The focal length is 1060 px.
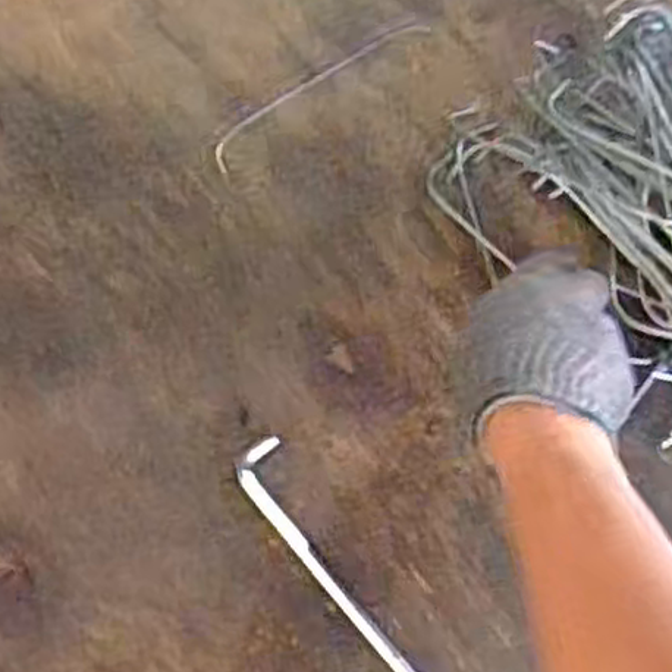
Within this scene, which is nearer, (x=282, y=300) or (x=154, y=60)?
(x=282, y=300)

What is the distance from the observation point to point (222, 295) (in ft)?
2.22

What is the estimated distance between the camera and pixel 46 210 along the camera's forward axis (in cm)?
69.7

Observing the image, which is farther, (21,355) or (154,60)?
(154,60)

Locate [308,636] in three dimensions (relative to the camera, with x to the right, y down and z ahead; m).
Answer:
(-0.015, 0.166, 0.585)

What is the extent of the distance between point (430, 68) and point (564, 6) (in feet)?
0.38

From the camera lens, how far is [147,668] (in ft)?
1.88

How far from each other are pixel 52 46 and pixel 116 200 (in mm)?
140

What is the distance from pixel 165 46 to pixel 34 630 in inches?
16.36

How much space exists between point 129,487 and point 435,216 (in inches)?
10.30

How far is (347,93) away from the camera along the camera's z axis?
75.3 centimetres

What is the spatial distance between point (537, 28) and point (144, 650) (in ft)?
1.66

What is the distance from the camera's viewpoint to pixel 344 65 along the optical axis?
767mm

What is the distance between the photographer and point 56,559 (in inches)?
23.40

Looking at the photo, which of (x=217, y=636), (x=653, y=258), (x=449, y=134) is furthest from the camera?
(x=449, y=134)

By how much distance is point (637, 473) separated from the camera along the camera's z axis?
630 mm

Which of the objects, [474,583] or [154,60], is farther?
[154,60]

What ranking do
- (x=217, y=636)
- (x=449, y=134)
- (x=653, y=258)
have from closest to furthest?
1. (x=217, y=636)
2. (x=653, y=258)
3. (x=449, y=134)

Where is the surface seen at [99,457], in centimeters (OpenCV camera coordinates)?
(-14.0, 7.1, 62.2)

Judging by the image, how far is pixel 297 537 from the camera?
23.91 inches

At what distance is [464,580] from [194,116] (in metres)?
0.36

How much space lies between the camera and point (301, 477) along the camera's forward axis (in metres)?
0.63

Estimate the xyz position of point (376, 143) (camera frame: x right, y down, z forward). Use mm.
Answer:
(27, -131, 730)
